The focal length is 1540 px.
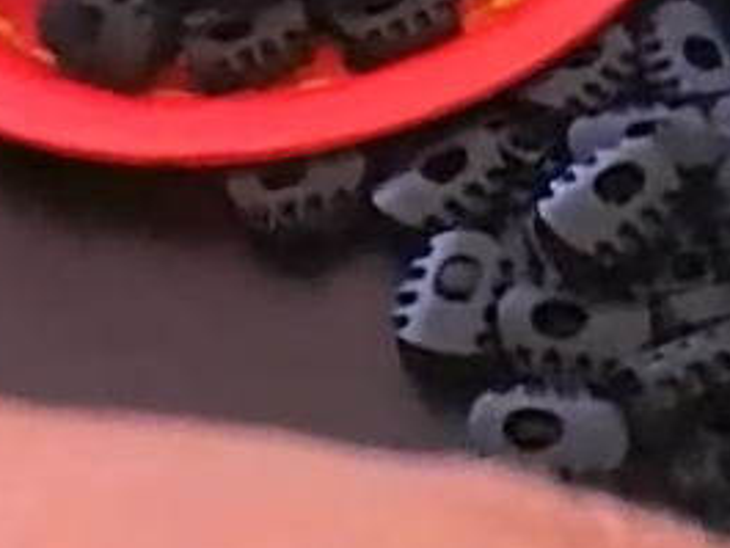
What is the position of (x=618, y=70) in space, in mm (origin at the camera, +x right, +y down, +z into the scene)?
(41, -33, 243)

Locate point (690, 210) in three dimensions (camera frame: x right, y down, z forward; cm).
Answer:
(4.7, -0.9, 21.9)

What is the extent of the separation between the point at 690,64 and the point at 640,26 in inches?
0.45

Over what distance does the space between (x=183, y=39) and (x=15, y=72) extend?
29 mm

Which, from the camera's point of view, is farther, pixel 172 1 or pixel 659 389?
pixel 172 1

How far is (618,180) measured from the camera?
222 mm

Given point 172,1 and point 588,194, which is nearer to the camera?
point 588,194

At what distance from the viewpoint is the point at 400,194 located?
235 millimetres

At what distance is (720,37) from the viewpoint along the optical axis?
0.801 ft

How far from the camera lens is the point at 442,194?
236 millimetres

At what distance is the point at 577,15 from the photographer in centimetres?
24.9

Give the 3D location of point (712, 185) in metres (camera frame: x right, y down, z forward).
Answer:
(0.050, -0.013, 0.219)

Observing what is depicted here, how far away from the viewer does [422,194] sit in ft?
0.773

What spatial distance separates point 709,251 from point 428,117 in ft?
0.167

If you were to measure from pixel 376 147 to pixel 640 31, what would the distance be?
47mm

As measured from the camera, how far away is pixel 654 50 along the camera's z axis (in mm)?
244

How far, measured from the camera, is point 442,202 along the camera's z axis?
236 millimetres

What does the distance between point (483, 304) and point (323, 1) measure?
0.233ft

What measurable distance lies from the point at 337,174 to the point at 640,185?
4.8 cm

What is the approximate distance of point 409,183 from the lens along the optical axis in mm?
236
